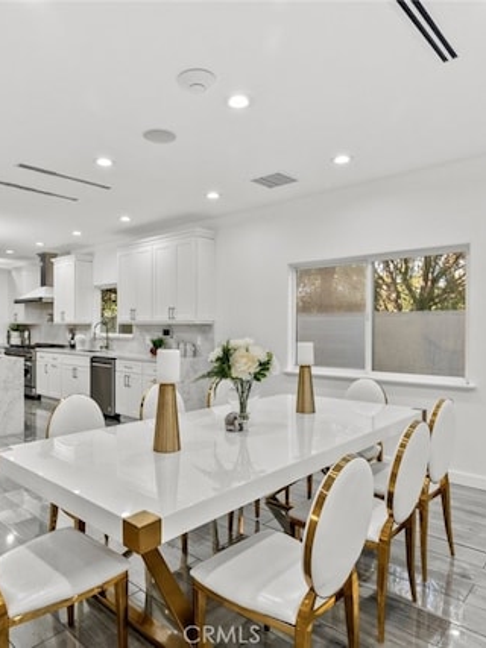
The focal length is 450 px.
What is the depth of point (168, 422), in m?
1.960
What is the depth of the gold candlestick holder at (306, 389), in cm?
279.5
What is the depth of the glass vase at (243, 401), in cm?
240.6
